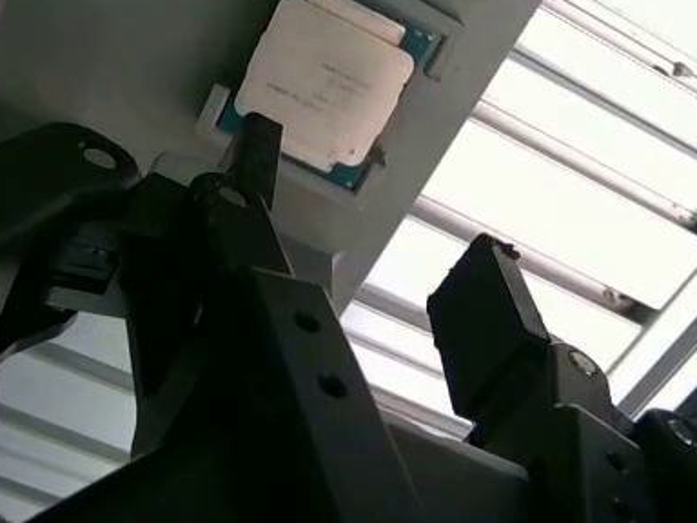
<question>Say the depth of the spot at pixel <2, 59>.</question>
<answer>Roughly 21.5 centimeters</answer>
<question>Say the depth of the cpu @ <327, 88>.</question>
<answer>Roughly 20.7 centimeters</answer>
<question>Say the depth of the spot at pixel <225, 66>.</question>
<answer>Roughly 21.8 centimeters</answer>
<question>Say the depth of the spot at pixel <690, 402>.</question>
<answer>Roughly 133.0 centimeters</answer>
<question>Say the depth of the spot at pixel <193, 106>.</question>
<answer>Roughly 22.4 centimeters</answer>
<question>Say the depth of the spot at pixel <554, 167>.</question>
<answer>Roughly 24.4 centimeters</answer>
